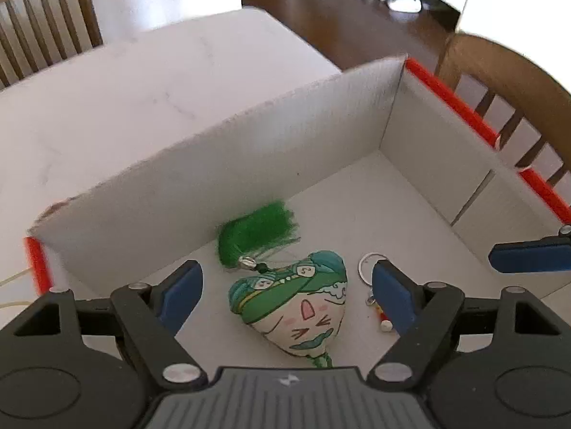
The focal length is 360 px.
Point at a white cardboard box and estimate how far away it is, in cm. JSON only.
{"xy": [215, 168], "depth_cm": 21.7}
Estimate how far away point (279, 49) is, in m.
0.418
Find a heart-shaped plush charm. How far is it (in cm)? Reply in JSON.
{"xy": [299, 305], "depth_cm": 20.6}
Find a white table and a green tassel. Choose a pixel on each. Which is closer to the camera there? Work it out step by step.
White table: pixel (51, 129), depth ≈ 33.6 cm
Green tassel: pixel (256, 231), depth ≈ 26.1 cm
Depths: 26.1 < 33.6
Answer: green tassel
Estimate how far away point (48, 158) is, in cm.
31.4
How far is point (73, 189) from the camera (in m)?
0.295
